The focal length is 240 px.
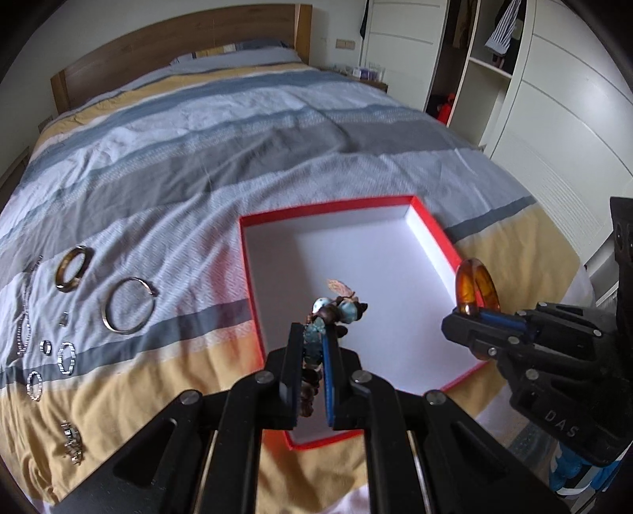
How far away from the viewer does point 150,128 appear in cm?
47.2

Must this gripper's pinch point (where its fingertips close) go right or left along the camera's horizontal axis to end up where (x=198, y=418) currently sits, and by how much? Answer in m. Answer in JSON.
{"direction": "left", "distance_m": 0.035}

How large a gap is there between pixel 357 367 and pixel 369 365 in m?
0.121

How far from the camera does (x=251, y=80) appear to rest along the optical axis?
2.519 ft

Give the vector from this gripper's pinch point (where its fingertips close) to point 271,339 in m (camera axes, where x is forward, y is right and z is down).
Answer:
(0.070, -0.036, 0.028)

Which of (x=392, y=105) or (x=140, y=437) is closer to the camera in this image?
(x=140, y=437)

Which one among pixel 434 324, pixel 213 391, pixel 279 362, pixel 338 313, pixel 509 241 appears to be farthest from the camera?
pixel 509 241

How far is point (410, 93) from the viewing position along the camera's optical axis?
1222 mm

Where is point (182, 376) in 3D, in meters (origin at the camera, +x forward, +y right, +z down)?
(0.169, -0.111, 0.094)

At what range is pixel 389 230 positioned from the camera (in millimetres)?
284

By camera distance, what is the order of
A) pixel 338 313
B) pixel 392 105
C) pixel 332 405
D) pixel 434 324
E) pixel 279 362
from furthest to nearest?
1. pixel 392 105
2. pixel 434 324
3. pixel 338 313
4. pixel 279 362
5. pixel 332 405

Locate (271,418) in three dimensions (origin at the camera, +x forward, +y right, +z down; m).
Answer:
(0.066, -0.013, 0.049)

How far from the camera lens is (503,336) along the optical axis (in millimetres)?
97

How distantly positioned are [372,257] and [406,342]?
0.327ft

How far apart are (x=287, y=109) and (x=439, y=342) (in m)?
0.572

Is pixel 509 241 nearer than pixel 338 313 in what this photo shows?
No

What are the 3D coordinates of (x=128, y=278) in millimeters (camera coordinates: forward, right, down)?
(218, -210, 14)

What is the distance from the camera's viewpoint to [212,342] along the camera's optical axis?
0.624 ft

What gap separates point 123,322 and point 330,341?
8.68 inches

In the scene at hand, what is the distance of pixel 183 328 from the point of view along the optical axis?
0.194 meters

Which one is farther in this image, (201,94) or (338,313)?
(201,94)

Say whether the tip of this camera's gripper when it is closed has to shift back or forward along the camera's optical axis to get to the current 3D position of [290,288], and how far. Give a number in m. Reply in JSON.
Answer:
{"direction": "forward", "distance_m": 0.100}

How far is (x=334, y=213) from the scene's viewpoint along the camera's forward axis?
10.16 inches

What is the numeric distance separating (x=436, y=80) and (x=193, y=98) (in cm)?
138.5

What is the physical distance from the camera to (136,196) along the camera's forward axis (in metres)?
0.296

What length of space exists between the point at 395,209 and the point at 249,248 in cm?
17.9

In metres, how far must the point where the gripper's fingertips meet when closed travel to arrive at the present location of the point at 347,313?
0.021
